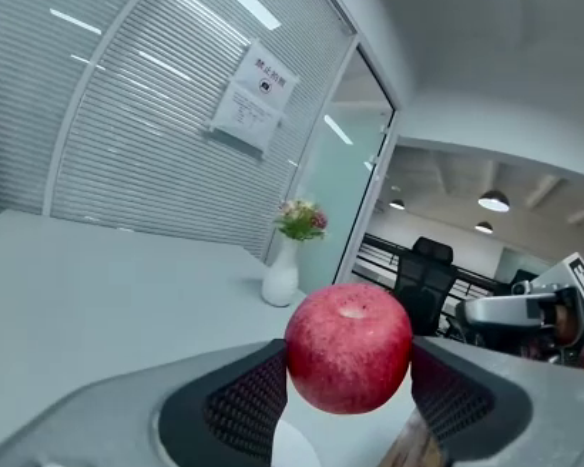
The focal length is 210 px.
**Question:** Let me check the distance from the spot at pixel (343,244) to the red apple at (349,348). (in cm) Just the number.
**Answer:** 204.0

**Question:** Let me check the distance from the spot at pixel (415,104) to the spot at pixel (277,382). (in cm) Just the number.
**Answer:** 268.4

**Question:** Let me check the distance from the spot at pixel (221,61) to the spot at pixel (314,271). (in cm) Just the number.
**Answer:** 164.9

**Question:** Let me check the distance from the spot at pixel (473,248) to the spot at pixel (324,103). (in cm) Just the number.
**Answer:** 547.2

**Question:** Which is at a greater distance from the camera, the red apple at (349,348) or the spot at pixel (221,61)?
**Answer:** spot at pixel (221,61)

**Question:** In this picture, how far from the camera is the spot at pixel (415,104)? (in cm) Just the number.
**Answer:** 188.9

